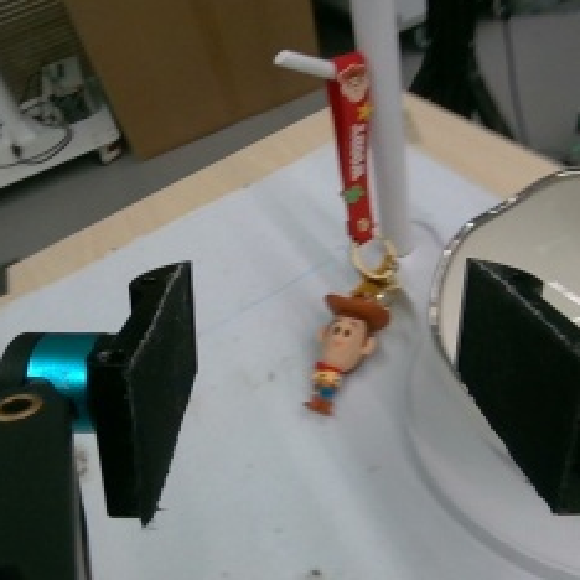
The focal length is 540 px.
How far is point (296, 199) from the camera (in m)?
0.450
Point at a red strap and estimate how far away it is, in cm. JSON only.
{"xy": [350, 85], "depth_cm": 27.0}
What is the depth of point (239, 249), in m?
0.423
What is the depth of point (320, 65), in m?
0.259
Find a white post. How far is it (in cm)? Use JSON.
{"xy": [18, 127], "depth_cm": 198.9}
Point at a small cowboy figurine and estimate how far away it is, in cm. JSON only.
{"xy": [363, 316], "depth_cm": 31.2}
